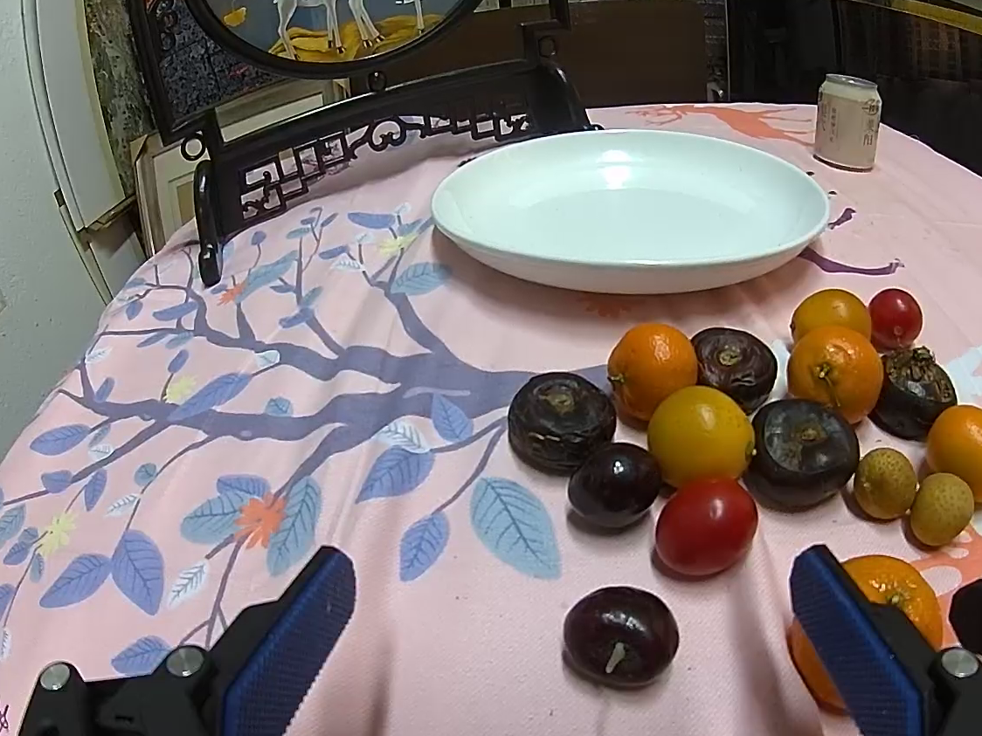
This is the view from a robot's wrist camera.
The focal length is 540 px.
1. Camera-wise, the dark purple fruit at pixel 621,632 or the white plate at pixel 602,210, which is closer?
the dark purple fruit
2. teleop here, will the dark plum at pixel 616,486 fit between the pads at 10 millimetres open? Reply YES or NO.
NO
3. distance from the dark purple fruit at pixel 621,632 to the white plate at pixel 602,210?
approx. 298 millimetres
